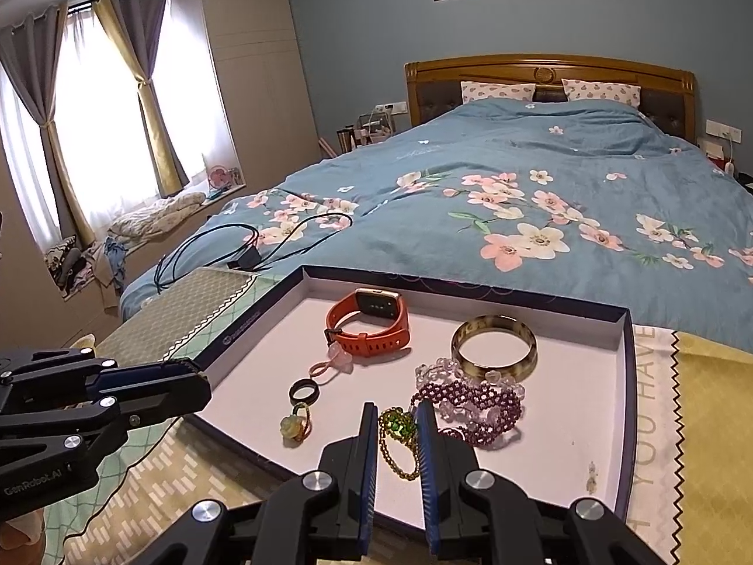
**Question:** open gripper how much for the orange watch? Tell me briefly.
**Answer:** Looks like 68mm.

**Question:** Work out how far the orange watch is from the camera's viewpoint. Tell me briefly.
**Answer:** 294mm or so.

